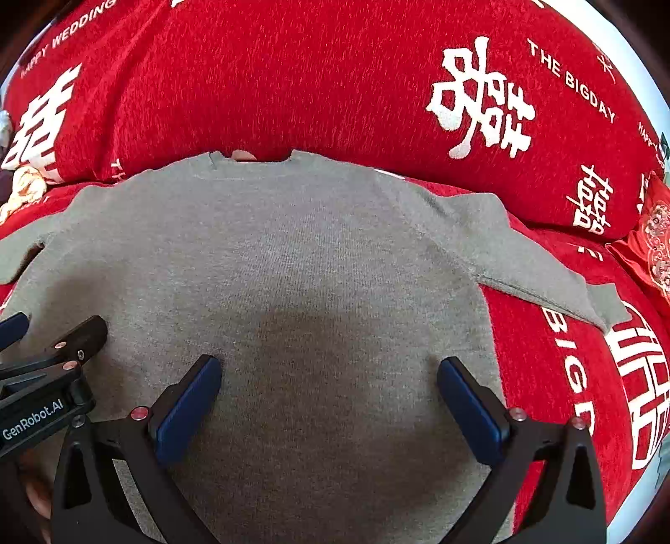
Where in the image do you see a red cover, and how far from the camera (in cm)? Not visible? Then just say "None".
(335, 84), 23.5cm
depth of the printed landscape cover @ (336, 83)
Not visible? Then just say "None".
None
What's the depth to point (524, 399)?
12.5cm
